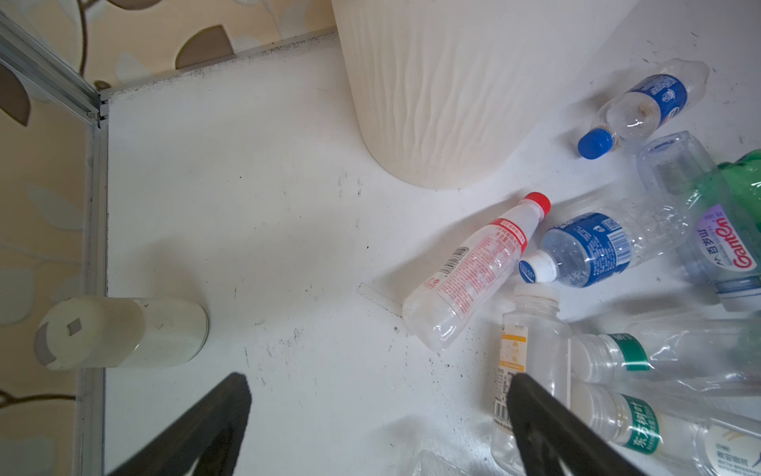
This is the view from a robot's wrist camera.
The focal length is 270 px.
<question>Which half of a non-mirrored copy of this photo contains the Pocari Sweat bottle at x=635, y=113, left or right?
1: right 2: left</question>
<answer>1</answer>
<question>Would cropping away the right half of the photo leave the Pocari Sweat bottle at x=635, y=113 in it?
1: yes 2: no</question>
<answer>2</answer>
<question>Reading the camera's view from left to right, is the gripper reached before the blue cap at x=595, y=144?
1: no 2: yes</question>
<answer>2</answer>
